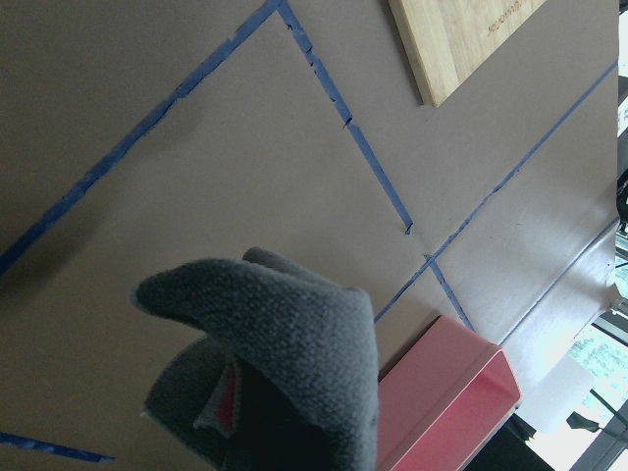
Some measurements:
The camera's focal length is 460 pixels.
> Please compare point 60,278 and point 438,450 and say which is nearer to the camera.
Should be point 60,278.
> Please compare point 417,423 and point 56,455 and say which is nearer to the camera.
Should be point 56,455.
> Please compare point 471,21 and point 610,121 and say which is nearer to the camera.
Should be point 471,21.
